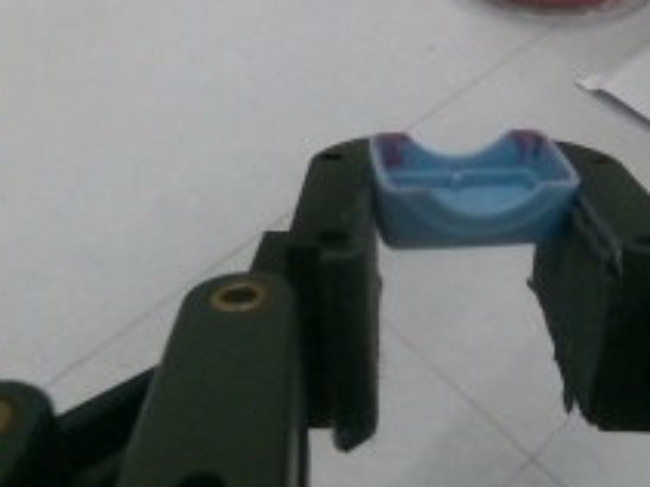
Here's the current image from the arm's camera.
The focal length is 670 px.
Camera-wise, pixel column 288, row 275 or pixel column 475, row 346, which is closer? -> pixel column 288, row 275
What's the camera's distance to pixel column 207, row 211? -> approx. 19.5 cm
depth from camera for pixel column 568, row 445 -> approx. 14.3 cm
